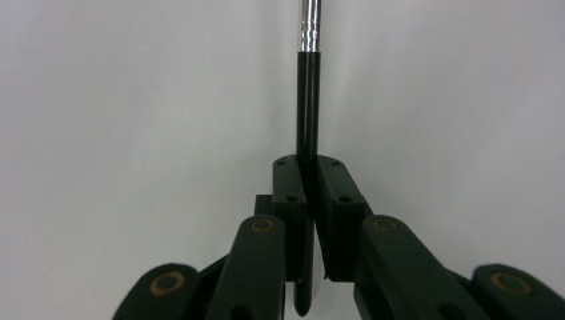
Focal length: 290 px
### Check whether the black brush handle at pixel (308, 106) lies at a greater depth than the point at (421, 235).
No.

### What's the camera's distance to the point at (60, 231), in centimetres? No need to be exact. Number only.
12

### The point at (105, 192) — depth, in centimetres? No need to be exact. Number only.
12

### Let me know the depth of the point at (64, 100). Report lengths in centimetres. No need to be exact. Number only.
11

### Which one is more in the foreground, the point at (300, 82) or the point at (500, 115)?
point at (300, 82)

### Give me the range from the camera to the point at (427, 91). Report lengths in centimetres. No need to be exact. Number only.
12

